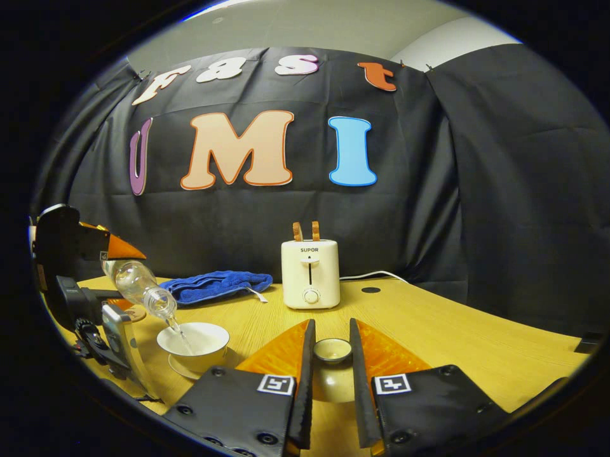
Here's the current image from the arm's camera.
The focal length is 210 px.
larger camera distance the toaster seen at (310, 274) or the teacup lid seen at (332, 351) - The toaster.
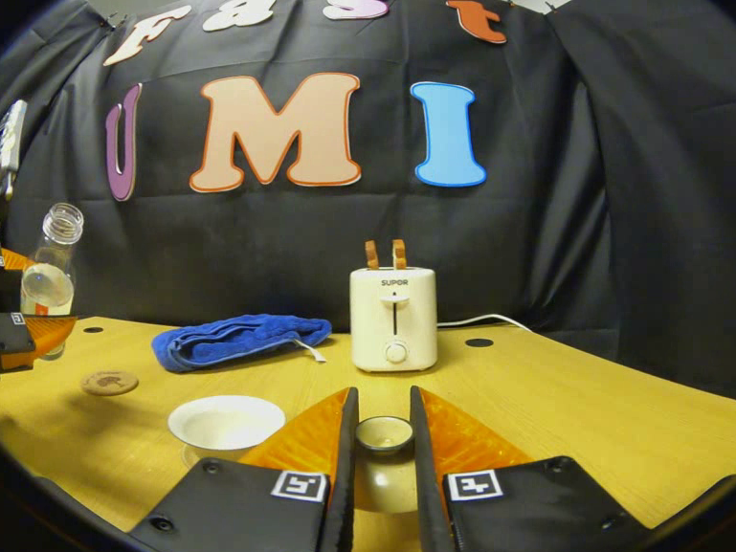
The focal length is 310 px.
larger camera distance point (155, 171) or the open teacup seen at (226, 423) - Point (155, 171).
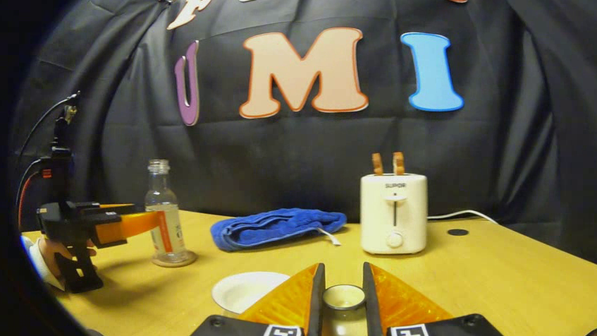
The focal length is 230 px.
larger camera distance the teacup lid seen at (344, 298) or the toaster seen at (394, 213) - The toaster.
